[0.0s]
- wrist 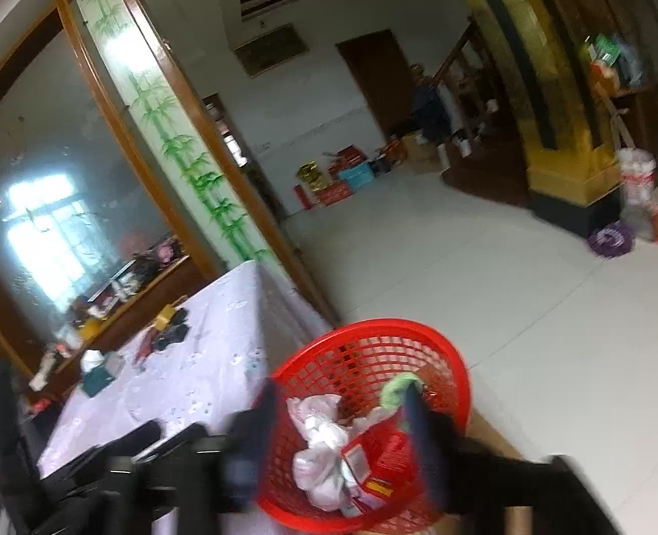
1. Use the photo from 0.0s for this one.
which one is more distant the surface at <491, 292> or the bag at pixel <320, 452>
the surface at <491, 292>
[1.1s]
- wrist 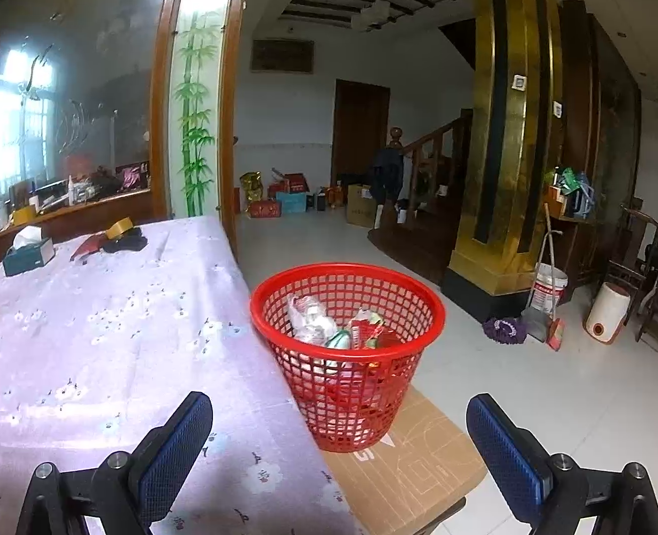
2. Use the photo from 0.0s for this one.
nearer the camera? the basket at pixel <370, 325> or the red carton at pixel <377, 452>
the red carton
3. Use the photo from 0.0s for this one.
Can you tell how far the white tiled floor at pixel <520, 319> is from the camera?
around 44.9 inches
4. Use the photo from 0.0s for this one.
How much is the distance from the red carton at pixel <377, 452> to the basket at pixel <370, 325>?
around 5.1 inches
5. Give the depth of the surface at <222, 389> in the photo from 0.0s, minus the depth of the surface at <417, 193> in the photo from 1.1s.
-113.0 inches
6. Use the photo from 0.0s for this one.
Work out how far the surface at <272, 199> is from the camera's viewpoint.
around 174.1 inches
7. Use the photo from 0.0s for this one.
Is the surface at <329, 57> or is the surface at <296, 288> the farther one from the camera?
the surface at <329, 57>
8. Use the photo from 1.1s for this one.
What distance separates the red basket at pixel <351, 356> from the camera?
around 9.5 inches
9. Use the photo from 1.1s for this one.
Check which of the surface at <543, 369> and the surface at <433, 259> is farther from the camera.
the surface at <433, 259>
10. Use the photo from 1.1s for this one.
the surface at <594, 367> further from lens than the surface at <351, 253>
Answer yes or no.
no
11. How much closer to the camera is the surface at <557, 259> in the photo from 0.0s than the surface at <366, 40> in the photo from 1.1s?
106.7 inches
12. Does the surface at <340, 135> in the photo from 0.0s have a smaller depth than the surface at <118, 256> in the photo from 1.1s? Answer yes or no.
no
